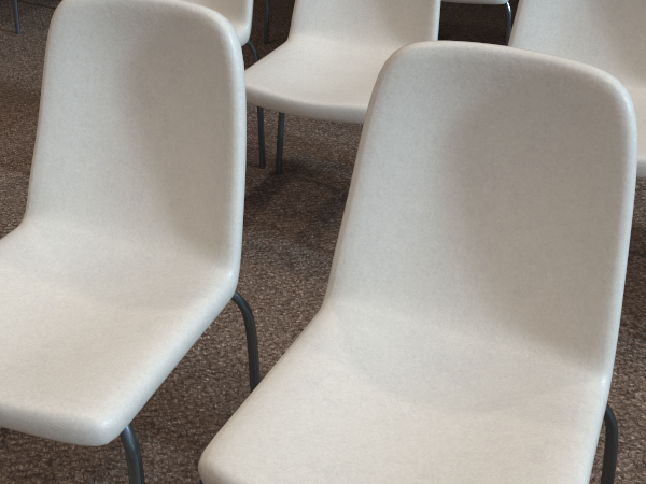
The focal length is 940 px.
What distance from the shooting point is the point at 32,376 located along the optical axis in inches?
52.7

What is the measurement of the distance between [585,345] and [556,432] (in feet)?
0.52

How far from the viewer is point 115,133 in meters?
1.64

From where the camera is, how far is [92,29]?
5.14ft

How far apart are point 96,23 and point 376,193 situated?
56 cm

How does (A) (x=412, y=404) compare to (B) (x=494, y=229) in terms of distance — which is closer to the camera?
(A) (x=412, y=404)

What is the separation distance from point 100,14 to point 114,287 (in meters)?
0.46

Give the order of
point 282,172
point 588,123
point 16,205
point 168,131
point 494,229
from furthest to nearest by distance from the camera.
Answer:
point 282,172
point 16,205
point 168,131
point 494,229
point 588,123

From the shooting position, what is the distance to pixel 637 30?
2.43 metres

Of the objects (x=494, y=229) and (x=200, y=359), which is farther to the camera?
(x=200, y=359)

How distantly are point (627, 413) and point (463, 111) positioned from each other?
975 mm

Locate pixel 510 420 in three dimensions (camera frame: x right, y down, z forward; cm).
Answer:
(25, 24, 133)

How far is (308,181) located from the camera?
2.97 m

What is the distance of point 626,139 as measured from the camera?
130 centimetres

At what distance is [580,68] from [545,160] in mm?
149

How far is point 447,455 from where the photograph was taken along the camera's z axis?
1274 mm

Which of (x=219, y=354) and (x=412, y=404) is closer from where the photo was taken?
(x=412, y=404)

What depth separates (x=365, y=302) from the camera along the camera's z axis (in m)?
1.51

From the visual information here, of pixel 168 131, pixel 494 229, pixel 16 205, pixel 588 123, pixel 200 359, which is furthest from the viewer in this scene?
pixel 16 205

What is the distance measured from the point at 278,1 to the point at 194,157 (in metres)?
3.35

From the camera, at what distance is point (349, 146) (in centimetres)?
321

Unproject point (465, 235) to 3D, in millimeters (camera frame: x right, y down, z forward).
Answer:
(215, -13, 1469)

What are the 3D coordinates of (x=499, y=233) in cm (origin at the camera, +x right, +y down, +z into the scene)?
(26, -1, 145)
